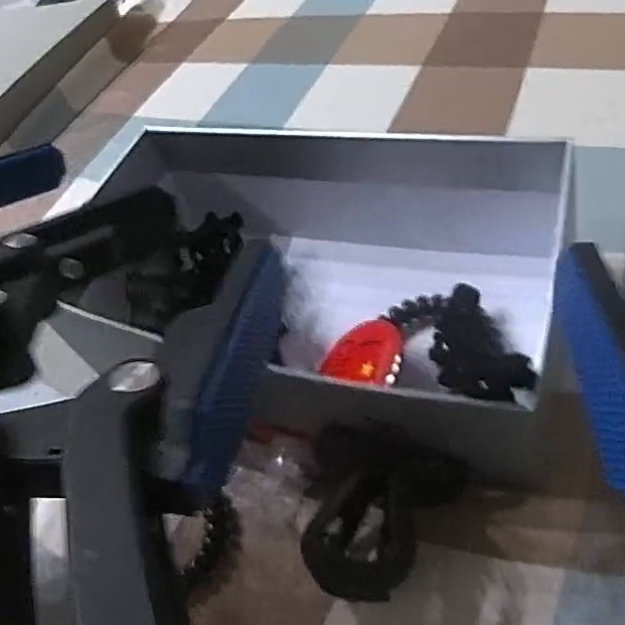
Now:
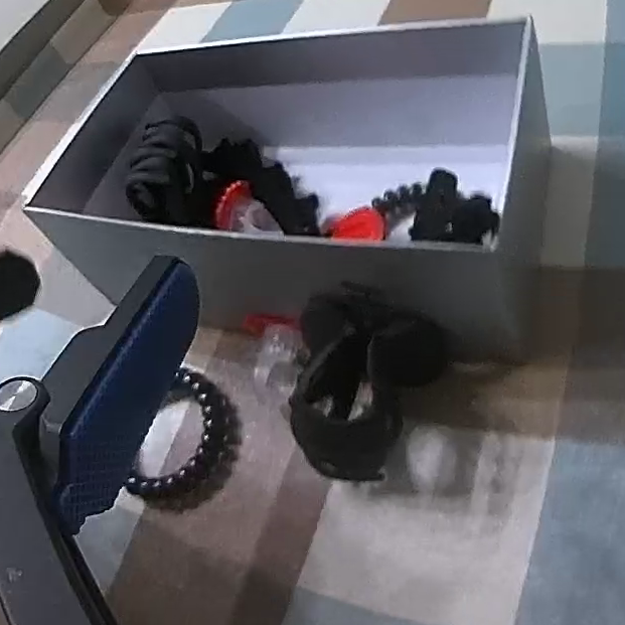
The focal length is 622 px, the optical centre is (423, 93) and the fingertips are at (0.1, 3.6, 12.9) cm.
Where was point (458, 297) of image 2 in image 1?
[484, 439]
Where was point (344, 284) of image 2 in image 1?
[366, 418]
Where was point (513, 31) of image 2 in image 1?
[553, 151]
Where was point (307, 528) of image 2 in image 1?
out of view
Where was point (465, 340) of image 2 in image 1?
[486, 472]
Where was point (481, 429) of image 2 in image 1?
[493, 556]
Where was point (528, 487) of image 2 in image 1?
[538, 612]
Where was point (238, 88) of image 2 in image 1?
[254, 176]
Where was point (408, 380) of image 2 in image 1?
[423, 503]
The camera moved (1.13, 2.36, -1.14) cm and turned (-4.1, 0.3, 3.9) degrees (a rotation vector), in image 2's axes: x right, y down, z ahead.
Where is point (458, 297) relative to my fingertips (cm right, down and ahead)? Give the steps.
Match in image 1: (484, 439)
Lens distortion: too large to triangulate
Depth by eye ~ 15.8 cm
Right of the camera ~ 0.9 cm
Down from the camera ~ 5.4 cm
From the fingertips = (right, down, depth) - fingertips = (0.9, 5.4, 15.8) - (0.1, 3.6, 12.9) = (0.8, 1.8, 2.9) cm
Is that point where the fingertips would close? no
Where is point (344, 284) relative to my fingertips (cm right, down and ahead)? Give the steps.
Match in image 1: (366, 418)
Lens distortion: too large to triangulate
Depth by eye ~ 16.5 cm
Right of the camera ~ -2.2 cm
Down from the camera ~ 5.3 cm
From the fingertips = (right, down, depth) - fingertips = (-2.2, 5.3, 16.5) - (0.1, 3.6, 12.9) = (-2.3, 1.7, 3.6) cm
Is that point where the fingertips would close? no
